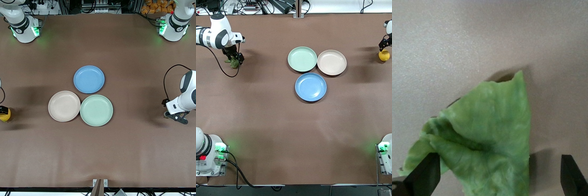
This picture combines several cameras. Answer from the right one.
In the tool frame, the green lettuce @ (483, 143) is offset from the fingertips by 0.011 m left, 0.025 m up and 0.019 m back.
